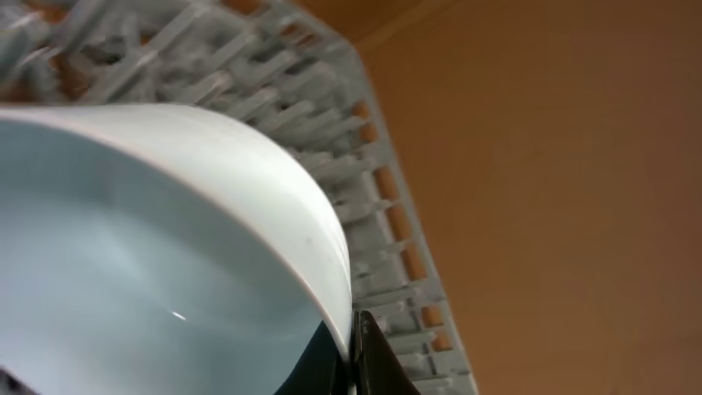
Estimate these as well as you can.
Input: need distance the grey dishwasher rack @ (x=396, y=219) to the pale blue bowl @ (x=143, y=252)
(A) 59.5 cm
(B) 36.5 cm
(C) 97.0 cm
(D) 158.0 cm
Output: B
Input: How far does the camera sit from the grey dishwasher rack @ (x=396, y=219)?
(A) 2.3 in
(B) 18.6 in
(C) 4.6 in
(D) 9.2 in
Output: B
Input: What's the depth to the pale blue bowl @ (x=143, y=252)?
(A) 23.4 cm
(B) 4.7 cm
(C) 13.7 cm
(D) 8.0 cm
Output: C
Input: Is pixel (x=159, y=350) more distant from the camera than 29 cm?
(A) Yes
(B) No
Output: B
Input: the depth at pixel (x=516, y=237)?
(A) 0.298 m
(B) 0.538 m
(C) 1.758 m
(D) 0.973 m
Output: B
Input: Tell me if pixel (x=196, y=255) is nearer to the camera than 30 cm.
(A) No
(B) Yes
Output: B
